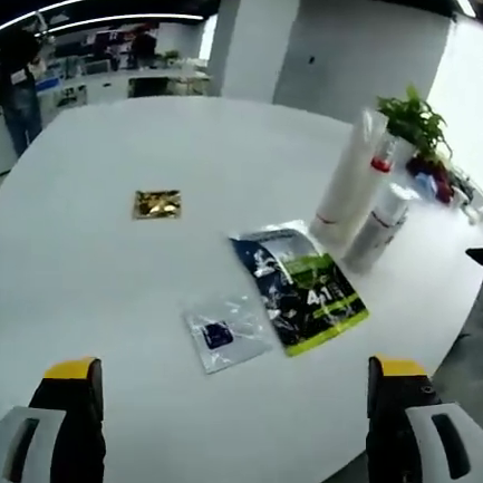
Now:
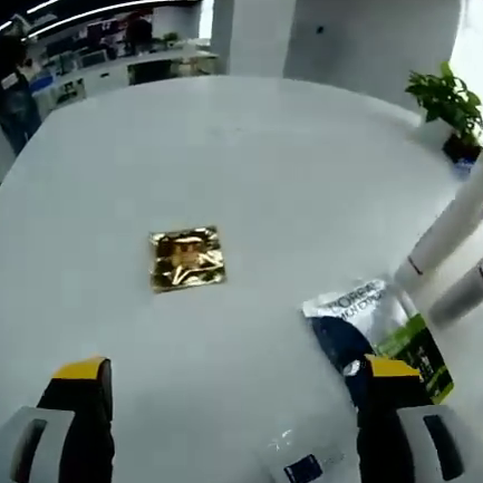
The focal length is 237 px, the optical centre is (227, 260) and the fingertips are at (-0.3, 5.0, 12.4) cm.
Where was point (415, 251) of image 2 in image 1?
[320, 204]
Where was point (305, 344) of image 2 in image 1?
[226, 253]
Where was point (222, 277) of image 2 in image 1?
[178, 214]
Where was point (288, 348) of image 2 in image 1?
[214, 254]
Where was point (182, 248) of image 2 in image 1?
[156, 198]
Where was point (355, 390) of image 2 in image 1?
[263, 286]
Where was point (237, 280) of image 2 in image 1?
[187, 217]
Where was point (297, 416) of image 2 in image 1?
[215, 294]
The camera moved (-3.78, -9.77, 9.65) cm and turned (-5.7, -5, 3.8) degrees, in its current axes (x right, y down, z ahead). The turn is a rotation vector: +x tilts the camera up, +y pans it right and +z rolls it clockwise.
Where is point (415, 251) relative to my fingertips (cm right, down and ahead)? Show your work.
In image 1: (320, 204)
Lens distortion: too large to triangulate
Depth ≈ 16.8 cm
Right of the camera ≈ 17.4 cm
Down from the camera ≈ -0.8 cm
Offset = (right, down, depth) - fingertips = (17.4, -0.8, 16.8) - (-0.3, 5.0, 12.4) = (17.7, -5.8, 4.4) cm
Between the fingers? no
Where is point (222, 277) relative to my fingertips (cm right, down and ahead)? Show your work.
In image 1: (178, 214)
Lens distortion: small
With the camera's turn undone = (178, 214) rotated by (5.7, 5, -3.8) degrees = (195, 193)
Shift in y = 193 - 277 = -84 px
Pixels from centre = 193 - 260 = -67 px
Depth = (focal length · move down - pixels from centre · move ahead) / shift = (237 · (-9.77) - (-67) · 9.65) / (-84) = (-2315.49 - (-646.55)) / (-84) = -1668.94 / (-84) = 19.9 cm
Right of the camera = (x - centre x) · depth / focal length = (222 - 227) · 19.9 / 237 = -0.4 cm
Down from the camera = (y - centre y) · depth / focal length = (277 - 260) · 19.9 / 237 = 1.4 cm
Offset = (right, down, depth) - fingertips = (-0.4, 1.4, 19.9) - (-0.3, 5.0, 12.4) = (-0.1, -3.6, 7.5) cm
Between the fingers? no
